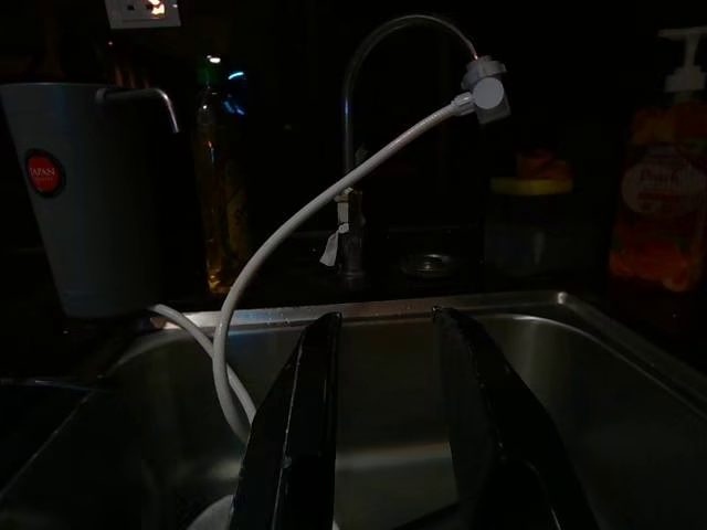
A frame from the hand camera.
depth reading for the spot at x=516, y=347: 50.8 centimetres
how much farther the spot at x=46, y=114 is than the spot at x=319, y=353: 33.7 centimetres
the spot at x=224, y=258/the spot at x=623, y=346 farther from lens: the spot at x=224, y=258
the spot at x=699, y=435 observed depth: 34.1 centimetres
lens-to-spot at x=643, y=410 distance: 39.0 centimetres
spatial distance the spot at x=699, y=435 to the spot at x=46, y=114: 62.4 centimetres
